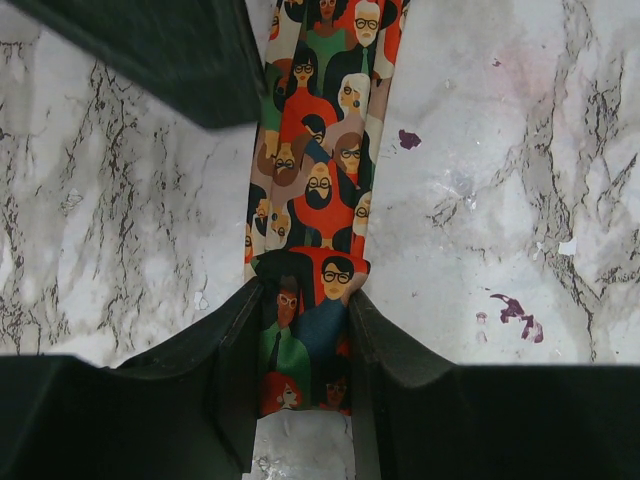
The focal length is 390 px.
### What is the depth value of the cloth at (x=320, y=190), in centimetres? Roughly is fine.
Around 15 cm

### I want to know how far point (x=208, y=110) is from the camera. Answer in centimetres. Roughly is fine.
Around 8 cm

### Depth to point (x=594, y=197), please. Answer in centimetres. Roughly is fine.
Around 16 cm

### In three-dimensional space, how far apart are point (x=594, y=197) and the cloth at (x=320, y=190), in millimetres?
Around 111 mm

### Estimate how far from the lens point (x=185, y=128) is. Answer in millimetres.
Around 163 mm

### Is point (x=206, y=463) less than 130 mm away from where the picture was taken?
Yes

